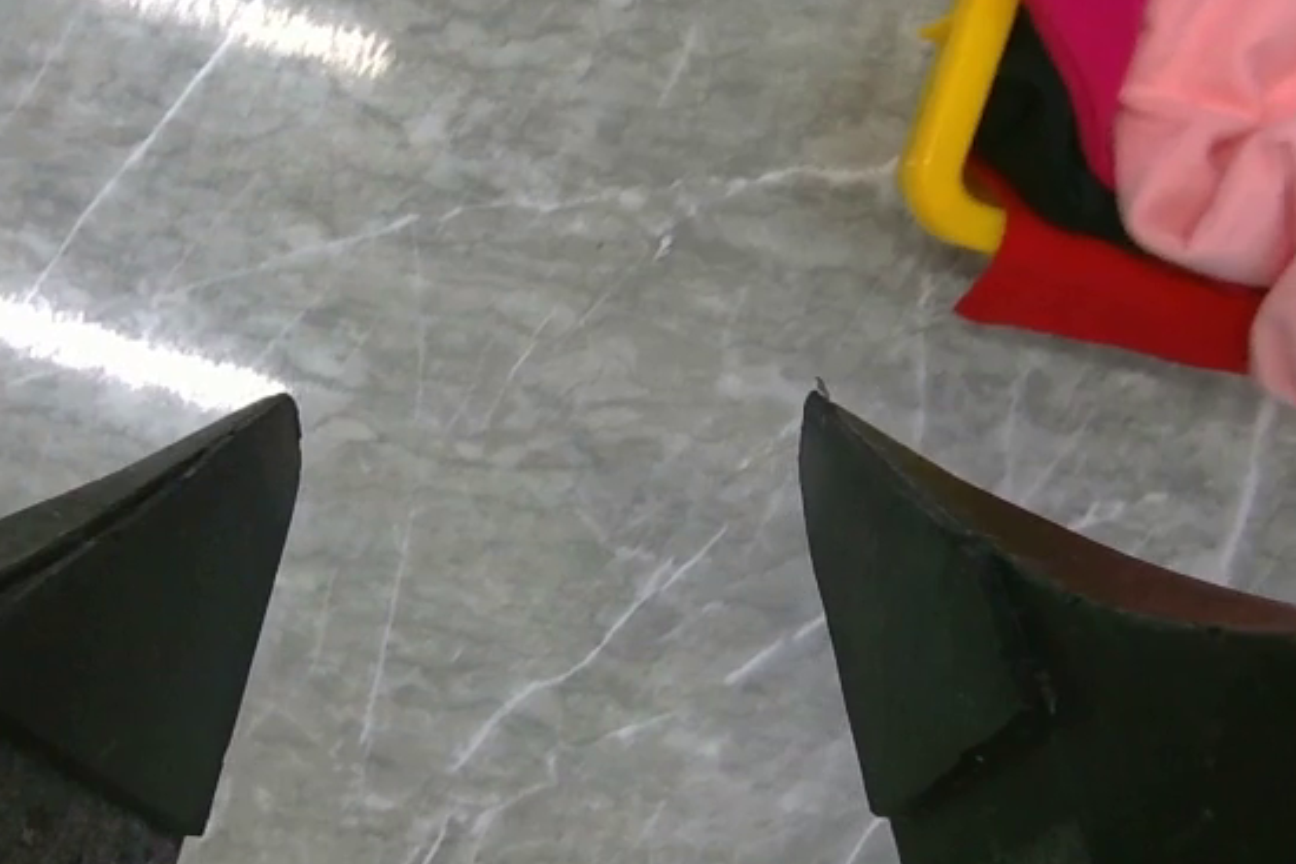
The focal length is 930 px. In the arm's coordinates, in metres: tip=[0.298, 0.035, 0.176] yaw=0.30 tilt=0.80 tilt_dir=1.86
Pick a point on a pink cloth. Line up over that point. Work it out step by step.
Pink cloth: at (1214, 92)
Where the gripper would land: (559, 321)
Gap right in the picture ~ 0.164 m
Gap up in the picture ~ 0.067 m
Picture right, in the arm's axes = (cos(yaw), sin(yaw)) = (cos(0.30), sin(0.30)) = (0.955, 0.296)
Picture up, in the arm's axes = (-sin(yaw), cos(yaw)) = (-0.296, 0.955)
Move = gap right * picture right + gap up * picture up = 0.164 * (0.955, 0.296) + 0.067 * (-0.296, 0.955) = (0.137, 0.113) m
Target = tip + move = (0.298, 0.035) + (0.137, 0.113) = (0.435, 0.148) m
Length of the move = sqrt(0.137**2 + 0.113**2) = 0.178 m
Lined up already (within 0.02 m)? 0.178 >= 0.02, so no
